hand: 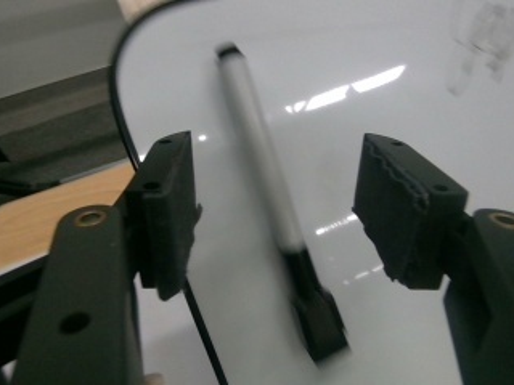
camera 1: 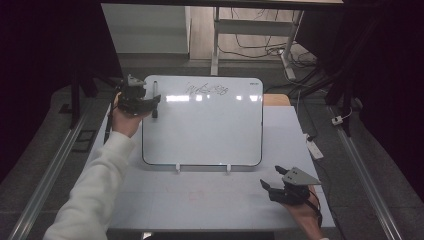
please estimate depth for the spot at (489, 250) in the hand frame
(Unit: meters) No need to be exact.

Roughly 0.07 metres.

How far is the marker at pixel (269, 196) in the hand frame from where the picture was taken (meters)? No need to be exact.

It's about 0.14 metres away.

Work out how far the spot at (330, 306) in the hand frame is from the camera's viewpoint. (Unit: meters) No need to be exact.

0.14 metres from the camera.

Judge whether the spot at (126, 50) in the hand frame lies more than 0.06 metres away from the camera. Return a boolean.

true

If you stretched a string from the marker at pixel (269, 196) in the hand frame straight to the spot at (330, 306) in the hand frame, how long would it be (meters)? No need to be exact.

0.05 metres

